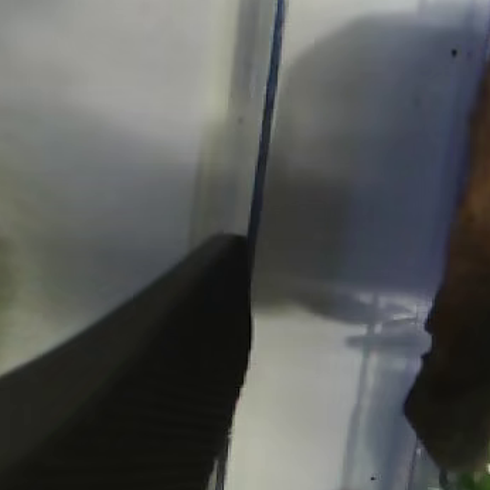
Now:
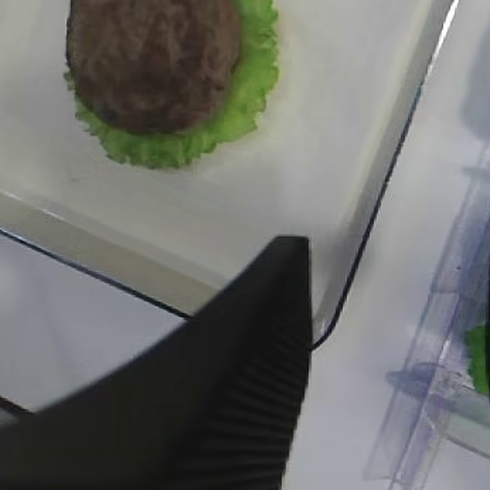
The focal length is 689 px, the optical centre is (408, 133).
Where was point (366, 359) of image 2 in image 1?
out of view
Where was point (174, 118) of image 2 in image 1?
out of view
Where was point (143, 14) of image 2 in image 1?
out of view
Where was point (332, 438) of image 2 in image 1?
out of view
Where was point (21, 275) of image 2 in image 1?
out of view
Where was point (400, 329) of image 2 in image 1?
out of view
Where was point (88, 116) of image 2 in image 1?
out of view
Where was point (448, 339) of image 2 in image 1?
out of view
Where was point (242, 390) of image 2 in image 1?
on the gripper
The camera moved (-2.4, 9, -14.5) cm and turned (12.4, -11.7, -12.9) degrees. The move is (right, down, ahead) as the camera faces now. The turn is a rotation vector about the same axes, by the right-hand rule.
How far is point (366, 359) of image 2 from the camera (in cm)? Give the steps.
Same point in image 1: out of view, so can't triangulate
Estimated depth ≈ 34.8 cm
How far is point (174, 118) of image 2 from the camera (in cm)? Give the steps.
Same point in image 1: out of view, so can't triangulate
Estimated depth ≈ 32.2 cm
